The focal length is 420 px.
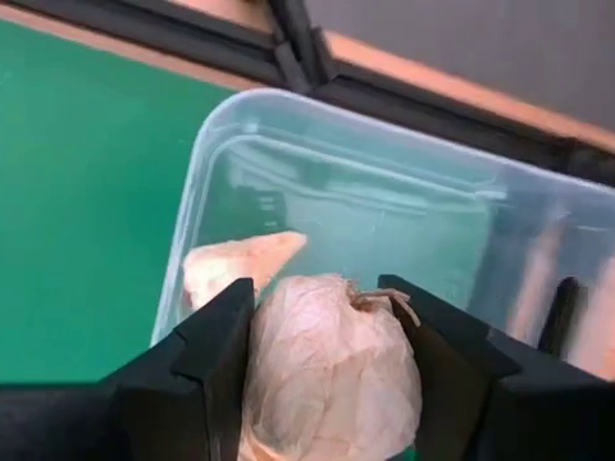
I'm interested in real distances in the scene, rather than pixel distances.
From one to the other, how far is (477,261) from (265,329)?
0.720 ft

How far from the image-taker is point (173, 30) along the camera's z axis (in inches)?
7.75

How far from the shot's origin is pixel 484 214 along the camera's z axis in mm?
269

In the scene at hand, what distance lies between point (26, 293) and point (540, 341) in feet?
0.91

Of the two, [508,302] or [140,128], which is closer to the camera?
[140,128]

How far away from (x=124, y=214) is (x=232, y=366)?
0.16 m

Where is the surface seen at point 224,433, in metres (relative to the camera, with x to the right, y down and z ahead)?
(-0.016, 0.039, 0.078)

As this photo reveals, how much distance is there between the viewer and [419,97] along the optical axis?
239 millimetres

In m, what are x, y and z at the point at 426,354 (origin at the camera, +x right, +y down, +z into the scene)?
(0.022, 0.023, 0.079)

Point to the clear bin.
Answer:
[399,211]

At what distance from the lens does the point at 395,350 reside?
8.2cm

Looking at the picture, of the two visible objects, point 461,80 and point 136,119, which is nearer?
point 136,119

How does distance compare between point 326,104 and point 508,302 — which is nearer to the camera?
point 326,104

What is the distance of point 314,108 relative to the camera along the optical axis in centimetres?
14.9

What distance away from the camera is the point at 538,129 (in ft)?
0.89

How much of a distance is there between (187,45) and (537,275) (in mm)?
223

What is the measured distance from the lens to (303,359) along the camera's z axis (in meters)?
0.08

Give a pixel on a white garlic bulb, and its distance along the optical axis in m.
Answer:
[328,372], 0.078 m

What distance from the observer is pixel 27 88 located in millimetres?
189
